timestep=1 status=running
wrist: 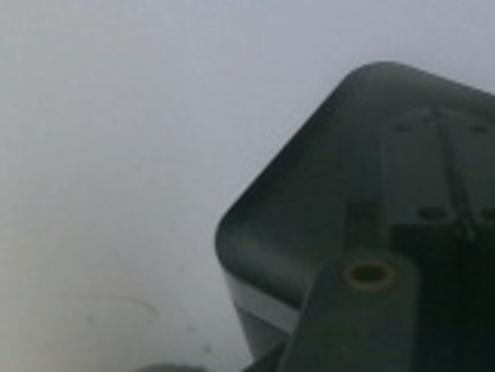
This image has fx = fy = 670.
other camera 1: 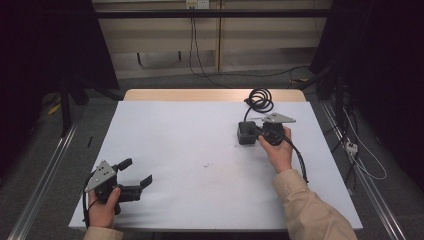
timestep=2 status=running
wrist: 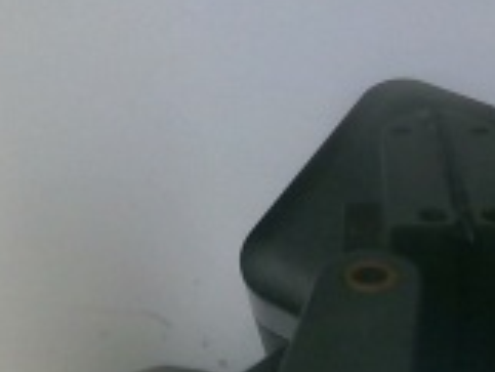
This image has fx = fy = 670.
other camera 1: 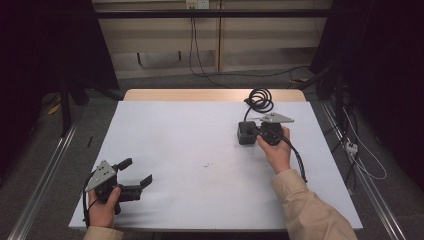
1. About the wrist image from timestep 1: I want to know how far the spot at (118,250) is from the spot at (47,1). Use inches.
5.3
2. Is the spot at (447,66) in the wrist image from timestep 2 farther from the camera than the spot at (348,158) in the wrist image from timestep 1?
Yes
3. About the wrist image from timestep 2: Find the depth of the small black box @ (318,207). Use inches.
4.7
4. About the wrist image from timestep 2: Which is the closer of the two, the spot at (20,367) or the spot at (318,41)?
spot at (20,367)
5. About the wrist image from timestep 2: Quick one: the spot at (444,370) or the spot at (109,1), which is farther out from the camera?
spot at (109,1)
